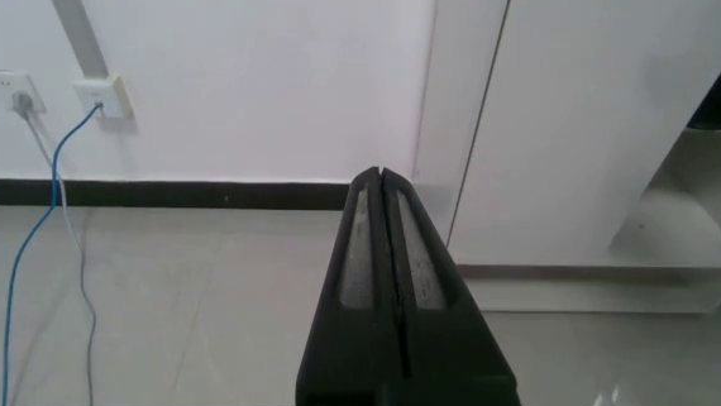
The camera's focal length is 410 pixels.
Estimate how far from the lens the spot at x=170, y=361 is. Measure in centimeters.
It's 58.9 cm away.
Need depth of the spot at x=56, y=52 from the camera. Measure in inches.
23.1 in.
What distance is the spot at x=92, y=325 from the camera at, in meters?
Roughly 0.616 m.
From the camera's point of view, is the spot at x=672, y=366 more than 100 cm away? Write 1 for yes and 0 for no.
0
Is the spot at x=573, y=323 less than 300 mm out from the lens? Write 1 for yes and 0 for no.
0
